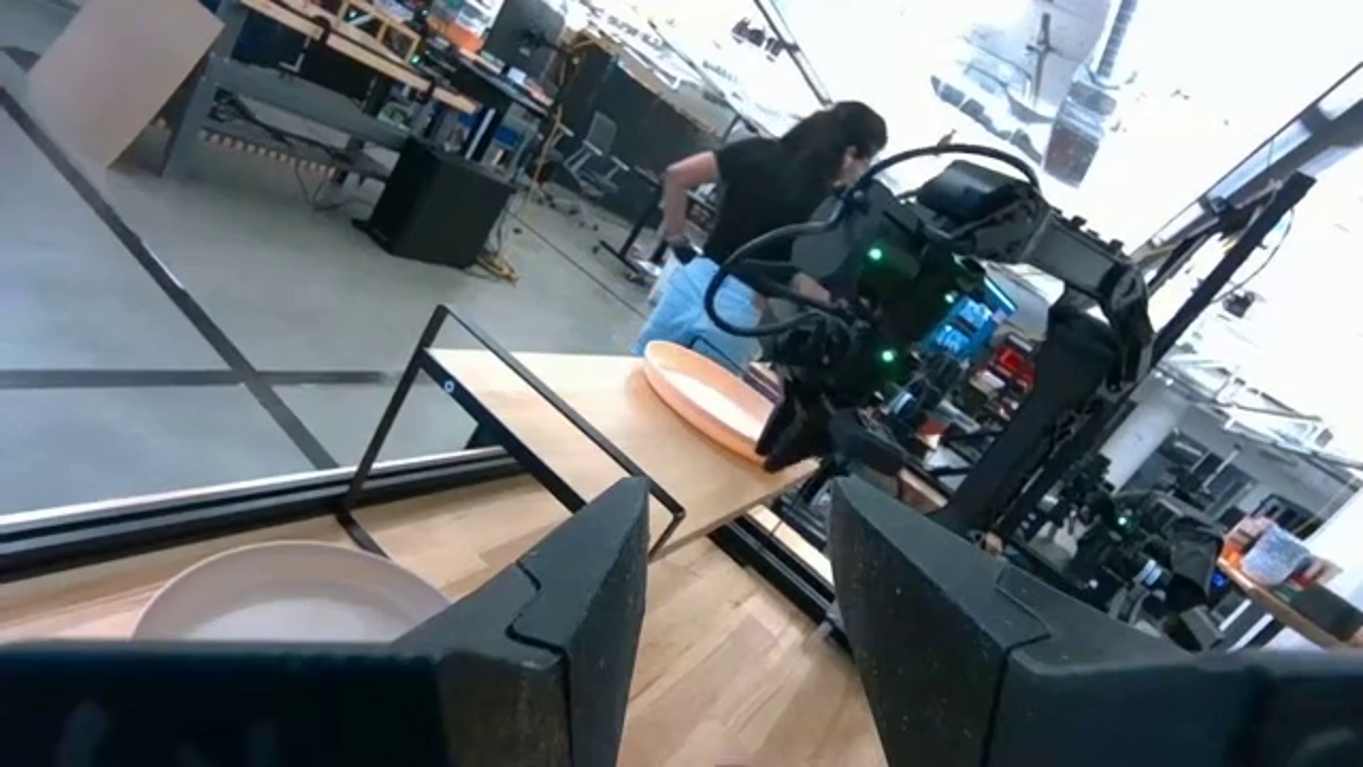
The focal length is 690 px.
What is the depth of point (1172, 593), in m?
2.51
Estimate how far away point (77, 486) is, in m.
1.44
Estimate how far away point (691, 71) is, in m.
4.84
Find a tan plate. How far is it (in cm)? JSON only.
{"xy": [286, 589], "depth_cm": 40.5}
